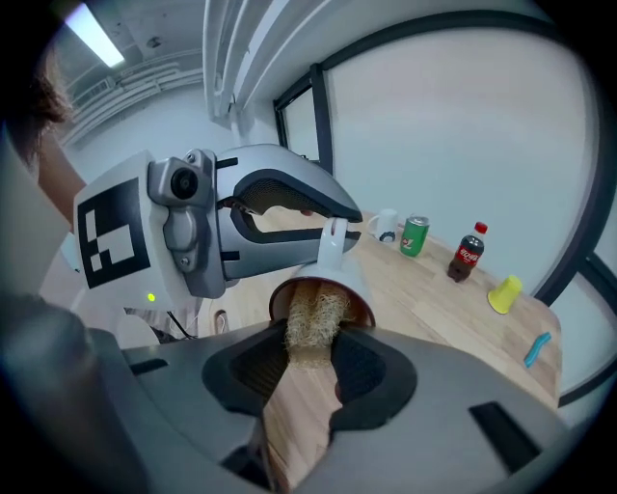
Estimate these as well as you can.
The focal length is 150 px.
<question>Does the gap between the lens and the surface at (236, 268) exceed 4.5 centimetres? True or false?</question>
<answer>True.</answer>
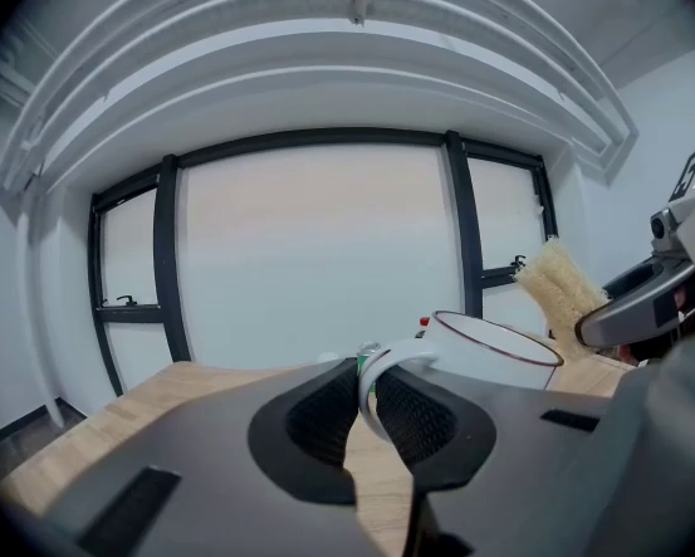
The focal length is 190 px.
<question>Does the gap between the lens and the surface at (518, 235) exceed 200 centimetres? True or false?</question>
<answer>False.</answer>
